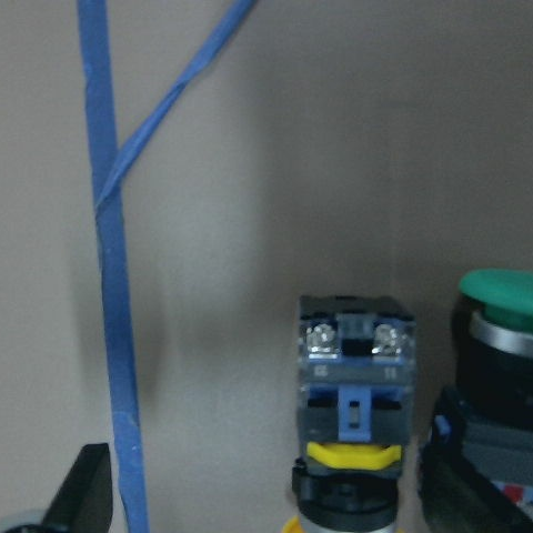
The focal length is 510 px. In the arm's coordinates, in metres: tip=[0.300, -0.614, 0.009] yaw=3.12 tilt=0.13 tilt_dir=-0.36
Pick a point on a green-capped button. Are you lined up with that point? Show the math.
Green-capped button: at (530, 302)
Where the gripper would land: (266, 433)
Offset right in the image ≈ 0.072 m
Offset up in the image ≈ 0.048 m
Image right, in the arm's axes = (cos(yaw), sin(yaw)) = (cos(3.12), sin(3.12)) = (-1.000, 0.022)
Image up, in the arm's axes = (-sin(yaw), cos(yaw)) = (-0.022, -1.000)
Move = offset right * image right + offset up * image up = 0.072 * (-1.000, 0.022) + 0.048 * (-0.022, -1.000) = (-0.073, -0.046) m
New position = tip + move = (0.300, -0.614) + (-0.073, -0.046) = (0.227, -0.660) m
Length of the move = sqrt((-0.073)^2 + (-0.046)^2) = 0.086 m
Lined up (within 0.02 m)? 0.086 >= 0.02, so no
